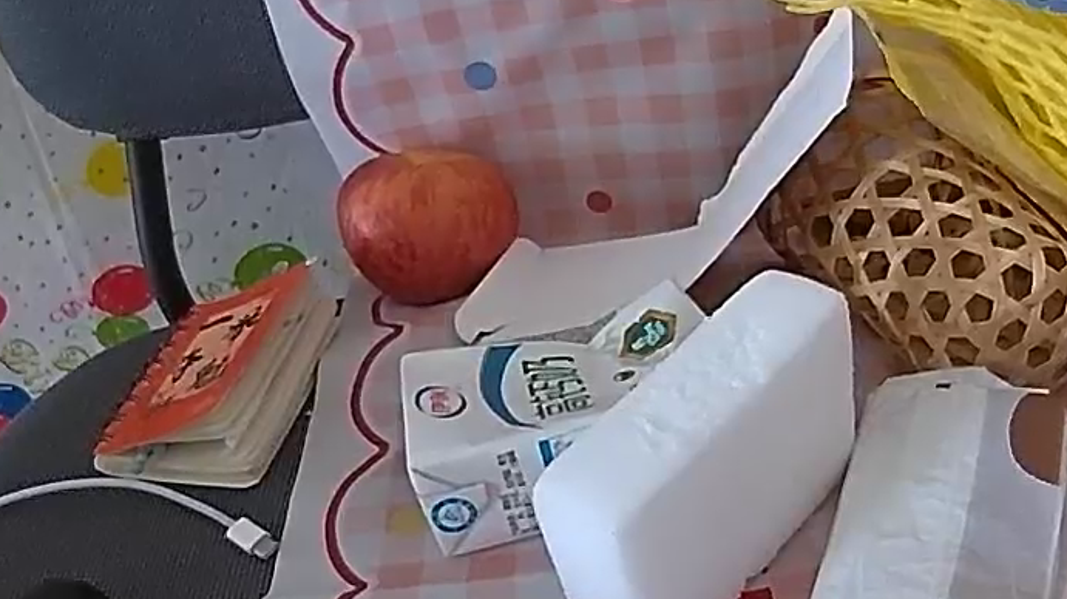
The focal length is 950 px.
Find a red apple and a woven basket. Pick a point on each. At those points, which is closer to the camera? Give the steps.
Red apple: at (426, 224), depth: about 40.5 cm
Woven basket: at (936, 249), depth: about 29.0 cm
Depths: 29.0 < 40.5
Answer: woven basket
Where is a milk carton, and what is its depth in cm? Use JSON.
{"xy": [519, 411], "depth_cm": 30.0}
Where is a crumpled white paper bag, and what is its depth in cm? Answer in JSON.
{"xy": [944, 550], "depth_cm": 24.3}
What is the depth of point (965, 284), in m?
0.28
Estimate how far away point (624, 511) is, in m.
0.21
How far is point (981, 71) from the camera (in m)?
0.27
